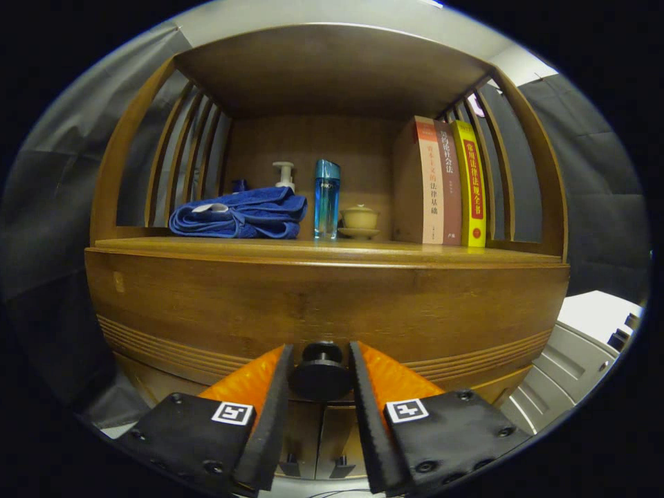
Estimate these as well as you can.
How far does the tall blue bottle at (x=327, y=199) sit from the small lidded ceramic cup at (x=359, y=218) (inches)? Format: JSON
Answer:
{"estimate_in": 3.3}
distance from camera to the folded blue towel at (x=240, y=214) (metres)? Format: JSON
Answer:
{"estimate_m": 0.258}
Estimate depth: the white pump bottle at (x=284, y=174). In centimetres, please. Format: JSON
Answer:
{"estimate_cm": 47.9}
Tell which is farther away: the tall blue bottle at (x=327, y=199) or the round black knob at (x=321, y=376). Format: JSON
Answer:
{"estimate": "tall blue bottle"}
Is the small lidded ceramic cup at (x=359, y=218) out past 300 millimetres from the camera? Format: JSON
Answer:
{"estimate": true}
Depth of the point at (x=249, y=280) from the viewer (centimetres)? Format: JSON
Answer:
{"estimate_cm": 14.9}
